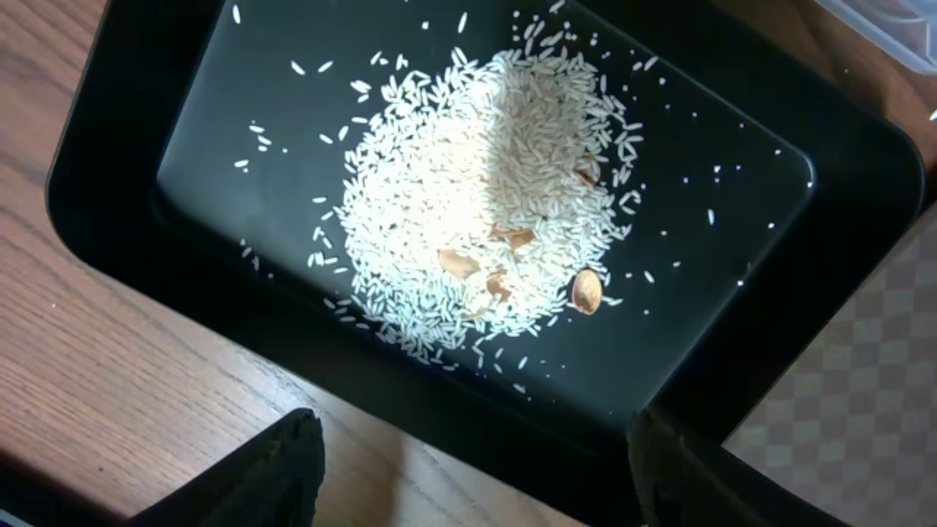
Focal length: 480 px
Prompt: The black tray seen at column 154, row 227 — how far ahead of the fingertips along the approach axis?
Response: 12.4 cm

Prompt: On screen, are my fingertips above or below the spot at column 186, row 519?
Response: Above

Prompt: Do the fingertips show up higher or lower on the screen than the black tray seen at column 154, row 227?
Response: Lower

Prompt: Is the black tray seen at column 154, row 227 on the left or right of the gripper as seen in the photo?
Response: Left

